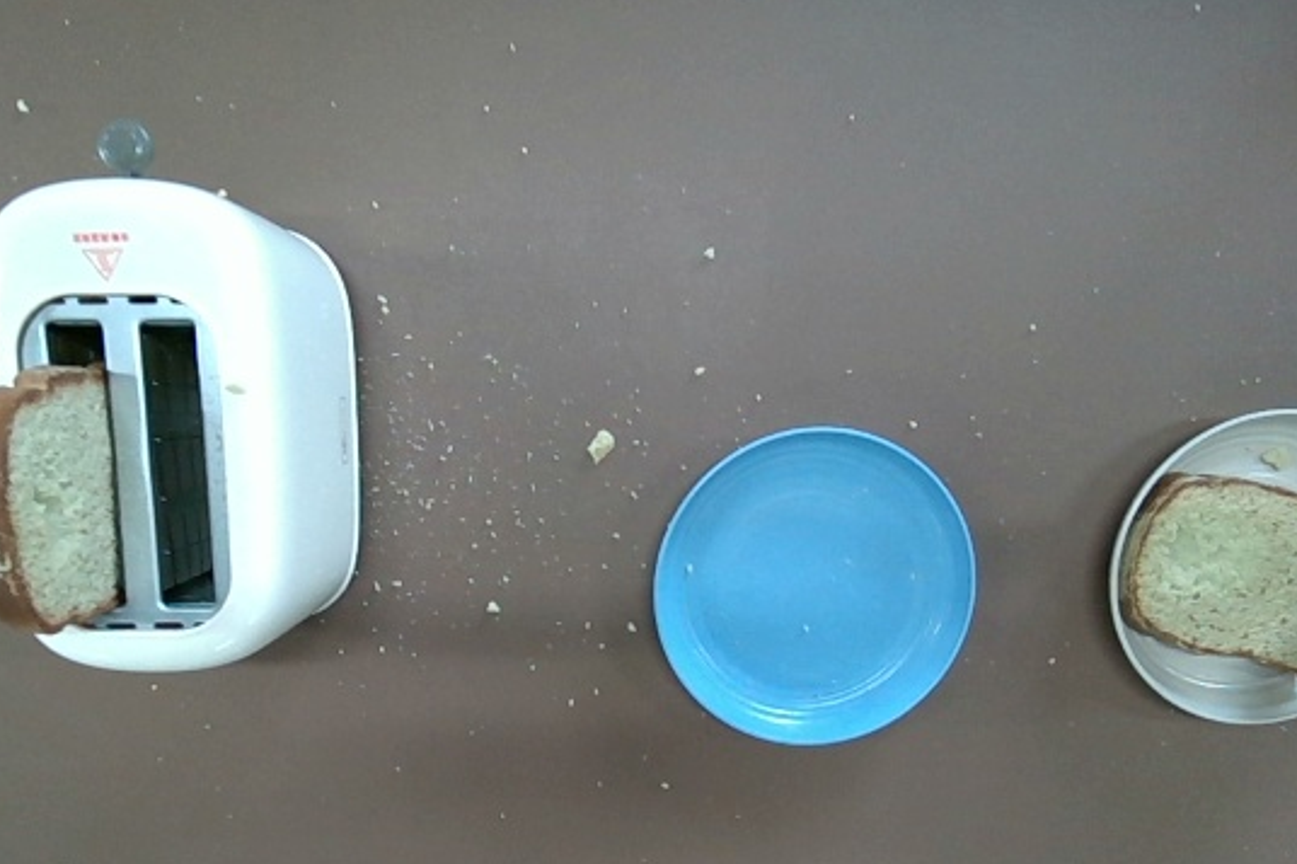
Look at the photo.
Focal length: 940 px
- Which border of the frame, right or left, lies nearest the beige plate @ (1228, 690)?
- Right
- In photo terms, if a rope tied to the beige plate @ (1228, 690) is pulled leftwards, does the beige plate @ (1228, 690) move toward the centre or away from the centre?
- Toward the centre
